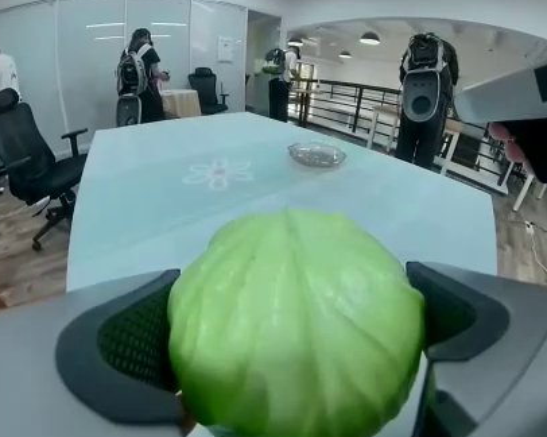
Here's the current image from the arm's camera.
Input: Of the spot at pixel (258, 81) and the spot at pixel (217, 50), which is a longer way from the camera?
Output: The spot at pixel (258, 81).
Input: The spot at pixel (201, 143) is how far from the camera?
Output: 0.60 m.
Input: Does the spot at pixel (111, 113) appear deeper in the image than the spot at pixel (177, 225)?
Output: Yes.
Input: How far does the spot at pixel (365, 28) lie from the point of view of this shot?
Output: 2.30 m.
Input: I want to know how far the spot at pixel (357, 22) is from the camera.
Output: 2.13 m.
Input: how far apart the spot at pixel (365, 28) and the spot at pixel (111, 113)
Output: 4.35 m.
